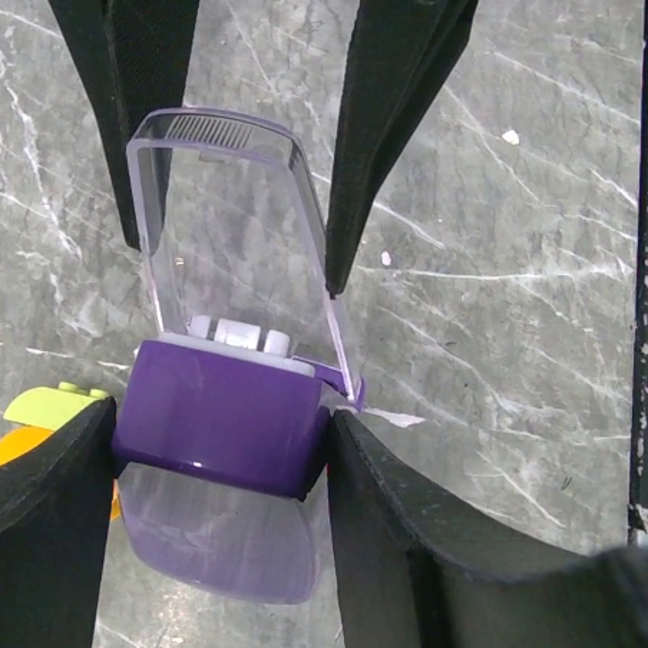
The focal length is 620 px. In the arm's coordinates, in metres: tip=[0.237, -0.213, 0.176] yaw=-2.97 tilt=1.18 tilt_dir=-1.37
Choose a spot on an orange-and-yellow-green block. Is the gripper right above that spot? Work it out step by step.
Orange-and-yellow-green block: pixel (46, 407)
Where the gripper would land: (228, 420)
Error right in the image ≈ -0.101 m
Error up in the image ≈ 0.029 m
Image right, in the arm's axes = (cos(yaw), sin(yaw)) = (cos(-2.97), sin(-2.97)) = (-0.985, -0.171)
Image up, in the arm's axes = (-sin(yaw), cos(yaw)) = (0.171, -0.985)
Move = error right × image right + error up × image up = -0.101 × (-0.985, -0.171) + 0.029 × (0.171, -0.985) = (0.104, -0.011) m
Target = tip + move = (0.237, -0.213) + (0.104, -0.011) = (0.341, -0.224) m
Length of the move = √(0.104² + (-0.011)²) = 0.105 m
Lined up (within 0.02 m)? 0.105 ≥ 0.02, so no
